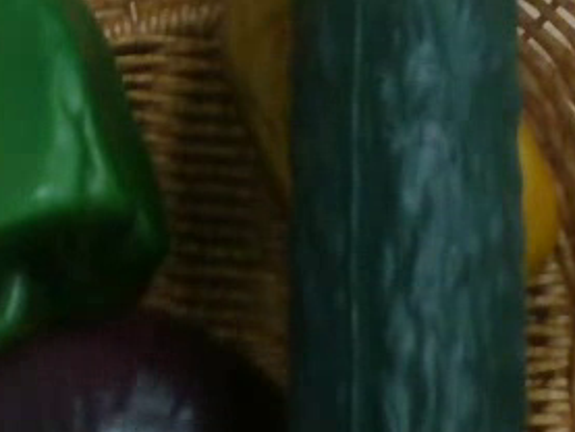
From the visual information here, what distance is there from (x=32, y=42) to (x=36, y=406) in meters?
0.07

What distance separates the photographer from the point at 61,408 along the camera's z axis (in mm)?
225

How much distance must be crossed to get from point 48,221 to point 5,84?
2.9 centimetres

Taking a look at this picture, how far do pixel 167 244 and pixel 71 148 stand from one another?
0.04 meters

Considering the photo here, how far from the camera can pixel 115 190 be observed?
0.25 metres

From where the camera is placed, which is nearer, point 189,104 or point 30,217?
point 30,217

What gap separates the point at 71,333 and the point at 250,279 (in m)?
0.07

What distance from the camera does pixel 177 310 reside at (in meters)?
0.30

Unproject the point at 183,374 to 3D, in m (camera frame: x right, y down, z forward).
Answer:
(-0.019, 0.029, 0.229)

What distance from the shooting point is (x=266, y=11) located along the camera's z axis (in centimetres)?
25.9

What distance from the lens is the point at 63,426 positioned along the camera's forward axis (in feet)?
0.73

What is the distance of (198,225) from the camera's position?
0.30m

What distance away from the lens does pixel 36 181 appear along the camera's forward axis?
0.792ft

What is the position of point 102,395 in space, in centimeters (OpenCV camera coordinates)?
(-3.4, 3.3, 22.5)

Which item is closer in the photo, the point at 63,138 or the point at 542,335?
the point at 63,138

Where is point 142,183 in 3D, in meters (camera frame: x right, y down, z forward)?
(-0.031, -0.007, 0.267)

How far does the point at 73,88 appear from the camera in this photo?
25.0 centimetres

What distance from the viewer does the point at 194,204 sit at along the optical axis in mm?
303

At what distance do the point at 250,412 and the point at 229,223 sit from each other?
0.259 feet

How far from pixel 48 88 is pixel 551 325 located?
12.1 centimetres
